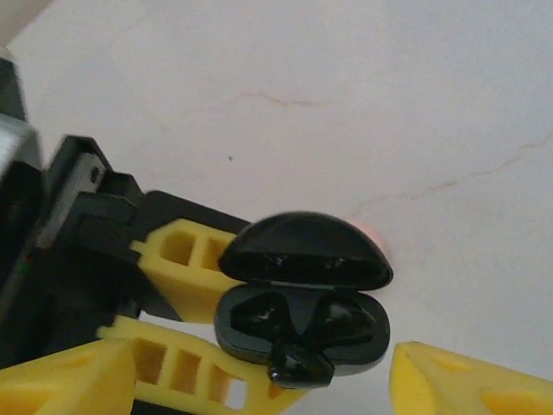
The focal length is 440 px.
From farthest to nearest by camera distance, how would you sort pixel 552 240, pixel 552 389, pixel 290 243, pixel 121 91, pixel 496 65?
pixel 121 91, pixel 496 65, pixel 552 240, pixel 290 243, pixel 552 389

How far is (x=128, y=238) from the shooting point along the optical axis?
0.425 feet

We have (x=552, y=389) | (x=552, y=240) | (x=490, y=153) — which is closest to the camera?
(x=552, y=389)

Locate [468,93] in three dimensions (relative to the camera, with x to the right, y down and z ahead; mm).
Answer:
(140, -83, 326)

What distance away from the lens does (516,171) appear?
11.31 inches

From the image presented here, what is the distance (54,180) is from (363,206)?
0.212 meters

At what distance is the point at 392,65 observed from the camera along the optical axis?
14.18 inches

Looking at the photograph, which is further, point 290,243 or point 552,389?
point 290,243

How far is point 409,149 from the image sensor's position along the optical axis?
31.7 cm

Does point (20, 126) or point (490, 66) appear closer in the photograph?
point (20, 126)

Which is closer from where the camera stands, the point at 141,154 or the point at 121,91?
the point at 141,154

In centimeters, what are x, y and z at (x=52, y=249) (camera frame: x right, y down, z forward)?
(-6.6, 1.2, 12.6)

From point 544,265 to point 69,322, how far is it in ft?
0.819

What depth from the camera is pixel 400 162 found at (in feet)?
1.031

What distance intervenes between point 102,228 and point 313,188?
211mm

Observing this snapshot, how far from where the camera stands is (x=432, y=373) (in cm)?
7.6

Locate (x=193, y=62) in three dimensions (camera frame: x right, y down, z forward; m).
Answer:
(-0.083, -0.146, 0.436)

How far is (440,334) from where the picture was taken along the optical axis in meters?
0.253

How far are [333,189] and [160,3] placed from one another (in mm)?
346

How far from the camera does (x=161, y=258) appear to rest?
13.0cm

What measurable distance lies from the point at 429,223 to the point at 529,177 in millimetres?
68

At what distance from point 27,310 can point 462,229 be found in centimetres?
24.5

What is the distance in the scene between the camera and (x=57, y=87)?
1.598 ft
